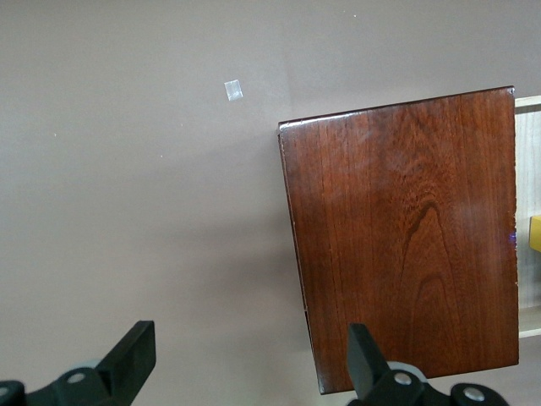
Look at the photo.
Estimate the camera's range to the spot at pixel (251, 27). 525 mm, roughly.
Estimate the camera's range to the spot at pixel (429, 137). 356 mm, roughly.
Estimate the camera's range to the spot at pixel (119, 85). 538 mm, roughly.
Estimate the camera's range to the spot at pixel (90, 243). 587 mm, roughly.
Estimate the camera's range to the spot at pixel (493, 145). 359 mm, roughly.
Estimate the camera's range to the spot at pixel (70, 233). 583 mm, roughly.
